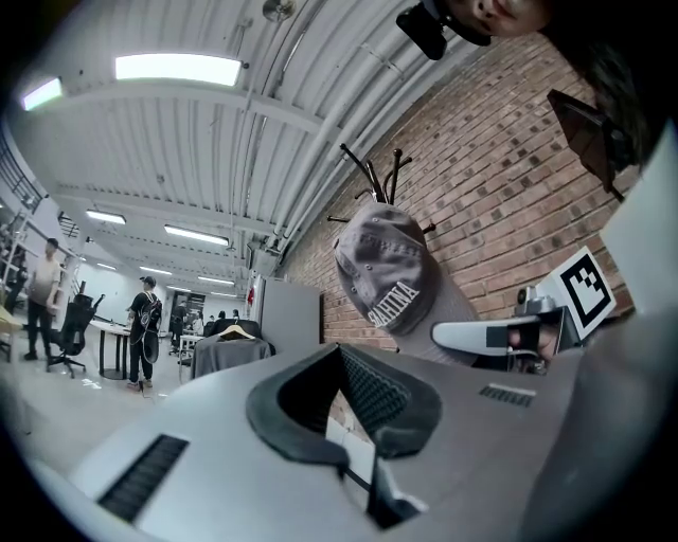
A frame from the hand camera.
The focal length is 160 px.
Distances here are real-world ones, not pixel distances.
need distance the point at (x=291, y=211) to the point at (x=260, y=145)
A string stretched from the point at (x=291, y=211) to the point at (x=260, y=145) would measure 3.1 ft.
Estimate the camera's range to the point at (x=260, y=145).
The distance from the camera to the point at (x=260, y=145) comes out to 4.8 ft.
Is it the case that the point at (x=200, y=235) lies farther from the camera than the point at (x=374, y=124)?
Yes
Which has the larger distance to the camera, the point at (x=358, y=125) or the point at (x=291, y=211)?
Between the point at (x=358, y=125) and the point at (x=291, y=211), the more distant from the lens is the point at (x=291, y=211).
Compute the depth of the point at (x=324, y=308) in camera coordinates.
The depth of the point at (x=324, y=308) is 4.9 ft.
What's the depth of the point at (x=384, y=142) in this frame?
The distance from the camera to the point at (x=384, y=142) comes out to 3.7 ft.
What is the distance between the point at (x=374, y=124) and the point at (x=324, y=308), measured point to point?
As the crow flies, the point at (x=374, y=124) to the point at (x=324, y=308) is 5.5 ft.
